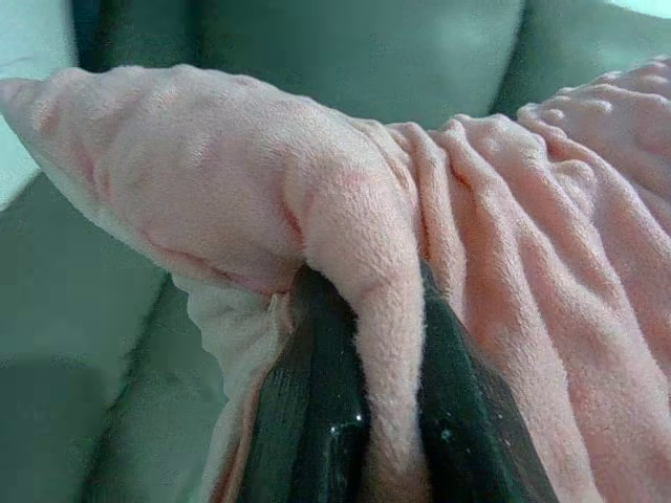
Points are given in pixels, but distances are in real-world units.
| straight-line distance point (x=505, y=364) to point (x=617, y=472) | 0.029 metres. |
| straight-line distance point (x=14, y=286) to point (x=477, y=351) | 0.469 metres. |
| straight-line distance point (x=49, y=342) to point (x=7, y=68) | 0.307 metres. |
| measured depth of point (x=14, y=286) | 0.399 metres. |
